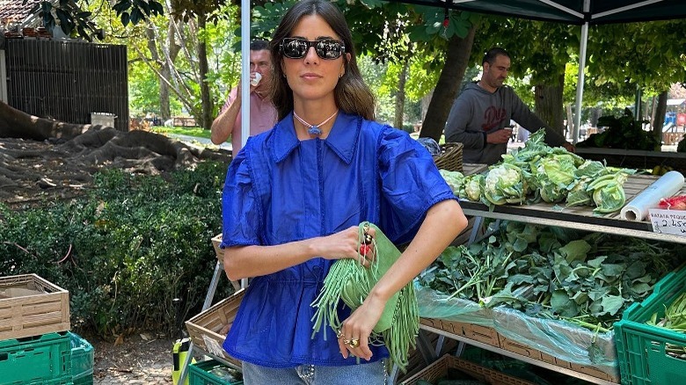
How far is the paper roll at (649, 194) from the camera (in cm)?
301.5
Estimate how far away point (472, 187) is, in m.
3.453
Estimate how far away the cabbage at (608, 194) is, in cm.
304.9
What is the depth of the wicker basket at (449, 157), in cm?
411.3
